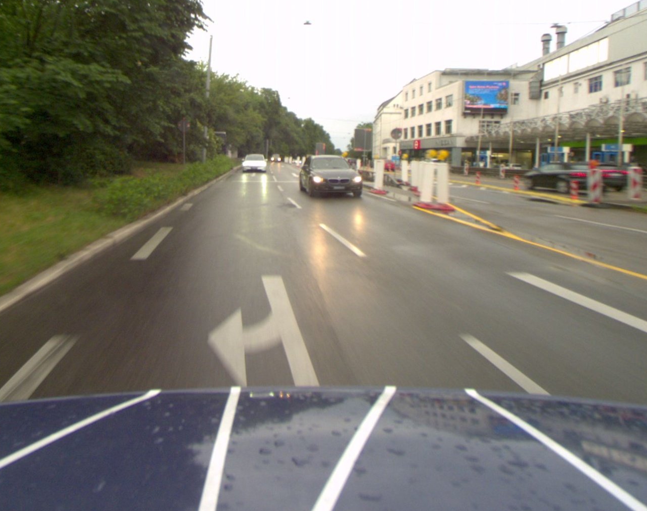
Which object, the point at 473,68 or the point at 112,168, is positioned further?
the point at 473,68

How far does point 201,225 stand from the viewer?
10.6 meters

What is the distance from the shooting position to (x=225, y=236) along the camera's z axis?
918cm

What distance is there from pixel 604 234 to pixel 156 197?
10.5m

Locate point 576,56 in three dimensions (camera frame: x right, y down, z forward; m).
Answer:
(30.78, -24.99, 59.92)

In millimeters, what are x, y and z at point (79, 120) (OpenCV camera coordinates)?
(-6224, -3330, 10342)

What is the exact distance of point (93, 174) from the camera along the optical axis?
20.8 metres

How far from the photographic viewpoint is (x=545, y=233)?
1010 cm

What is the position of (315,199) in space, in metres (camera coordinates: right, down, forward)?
(-0.35, -1.83, 15.02)

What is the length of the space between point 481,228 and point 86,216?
8291mm

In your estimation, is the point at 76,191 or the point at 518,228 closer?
the point at 518,228

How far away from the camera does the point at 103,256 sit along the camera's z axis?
7.13 m

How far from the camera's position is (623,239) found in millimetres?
9834

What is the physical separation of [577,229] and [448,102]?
67685 mm

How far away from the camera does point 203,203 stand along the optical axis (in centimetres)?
1441

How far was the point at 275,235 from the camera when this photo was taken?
9034 mm

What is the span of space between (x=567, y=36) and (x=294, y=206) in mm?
65828

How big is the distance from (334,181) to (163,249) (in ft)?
31.1

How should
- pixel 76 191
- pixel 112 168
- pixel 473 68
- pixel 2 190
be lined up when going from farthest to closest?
pixel 473 68
pixel 112 168
pixel 76 191
pixel 2 190

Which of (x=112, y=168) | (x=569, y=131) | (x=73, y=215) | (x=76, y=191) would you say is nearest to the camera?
(x=73, y=215)

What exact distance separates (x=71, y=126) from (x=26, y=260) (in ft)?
18.6

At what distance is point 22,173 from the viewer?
11670 millimetres

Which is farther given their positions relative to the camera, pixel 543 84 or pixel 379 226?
pixel 543 84
